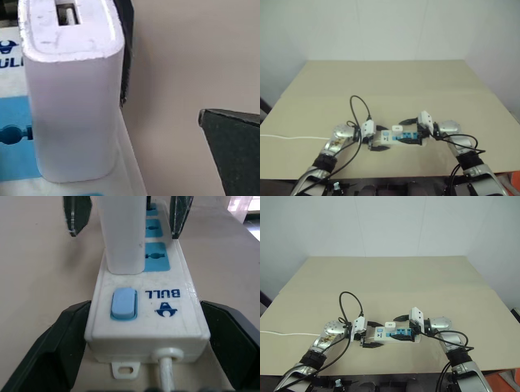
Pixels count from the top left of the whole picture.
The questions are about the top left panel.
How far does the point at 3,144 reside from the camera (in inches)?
4.57

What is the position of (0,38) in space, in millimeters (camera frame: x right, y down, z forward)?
(-55, -25, 151)

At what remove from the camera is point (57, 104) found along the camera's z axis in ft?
0.31

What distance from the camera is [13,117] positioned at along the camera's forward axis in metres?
0.12

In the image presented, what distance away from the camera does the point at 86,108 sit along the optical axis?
0.10 metres

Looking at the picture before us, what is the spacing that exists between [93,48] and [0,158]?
1.95 inches

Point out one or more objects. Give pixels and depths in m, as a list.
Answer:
- charger [70, 77]: 0.089 m

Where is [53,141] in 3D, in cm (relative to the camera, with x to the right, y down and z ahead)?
(-2.1, 1.2, 10.0)

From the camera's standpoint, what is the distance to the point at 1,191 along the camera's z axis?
10.5 cm

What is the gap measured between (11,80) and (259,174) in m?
0.09

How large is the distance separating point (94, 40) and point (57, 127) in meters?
0.03

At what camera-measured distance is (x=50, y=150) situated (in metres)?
0.10

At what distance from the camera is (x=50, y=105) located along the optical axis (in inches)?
3.67

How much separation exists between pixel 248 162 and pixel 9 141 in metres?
0.07

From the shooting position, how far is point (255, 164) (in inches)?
3.35
